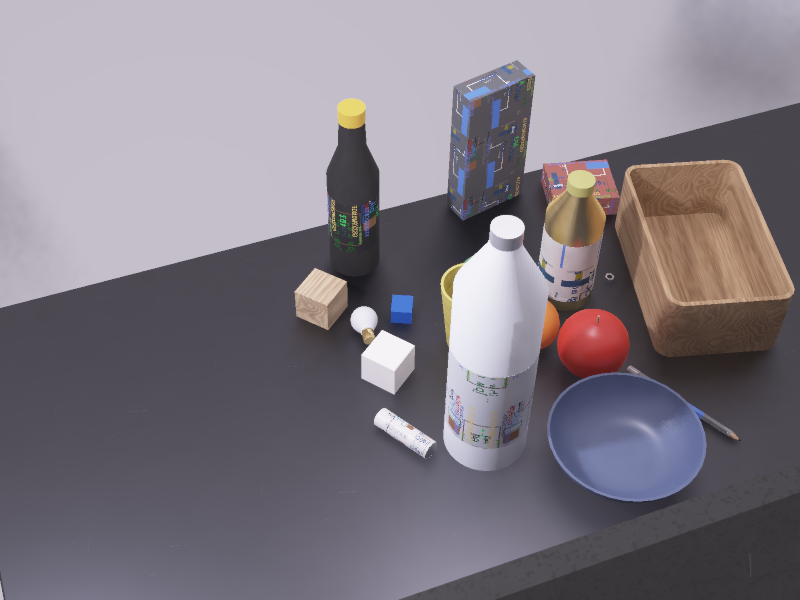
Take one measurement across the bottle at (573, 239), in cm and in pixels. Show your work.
True size ≈ 6.5 cm
Edges: (542, 235), (600, 244)
Size in pixels = √((600 − 542)² + (244 − 235)²) = 59 px
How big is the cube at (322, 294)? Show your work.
True size ≈ 5.7 cm
Edges: (311, 321), (331, 275)
Size in pixels = √((331 − 311)² + (321 − 275)²) = 50 px
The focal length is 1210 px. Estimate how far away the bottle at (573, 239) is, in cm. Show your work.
Depth = focal length × true size ÷ size in pixels = 1210 × 6.5 ÷ 59 = 133.3 cm
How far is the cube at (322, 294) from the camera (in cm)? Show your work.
Depth = focal length × true size ÷ size in pixels = 1210 × 5.7 ÷ 50 = 137.9 cm
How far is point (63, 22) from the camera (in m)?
2.824
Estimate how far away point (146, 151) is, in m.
2.521
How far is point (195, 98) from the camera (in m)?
2.641
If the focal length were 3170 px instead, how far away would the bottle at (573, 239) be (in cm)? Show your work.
Depth = focal length × true size ÷ size in pixels = 3170 × 6.5 ÷ 59 = 349.2 cm
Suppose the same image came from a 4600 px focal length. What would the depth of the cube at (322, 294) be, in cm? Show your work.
Depth = focal length × true size ÷ size in pixels = 4600 × 5.7 ÷ 50 = 524.4 cm
